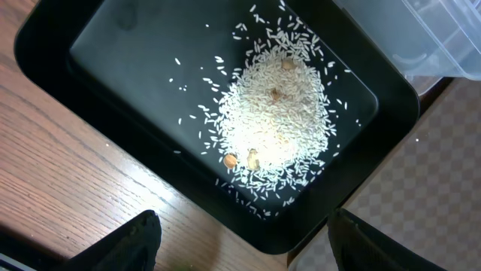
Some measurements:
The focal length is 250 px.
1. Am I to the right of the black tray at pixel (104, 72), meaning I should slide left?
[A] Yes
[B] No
[A]
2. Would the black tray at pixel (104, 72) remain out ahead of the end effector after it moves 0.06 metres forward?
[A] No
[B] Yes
[B]
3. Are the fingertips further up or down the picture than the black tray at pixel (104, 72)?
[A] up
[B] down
[B]
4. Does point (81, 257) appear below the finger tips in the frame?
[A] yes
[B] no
[A]
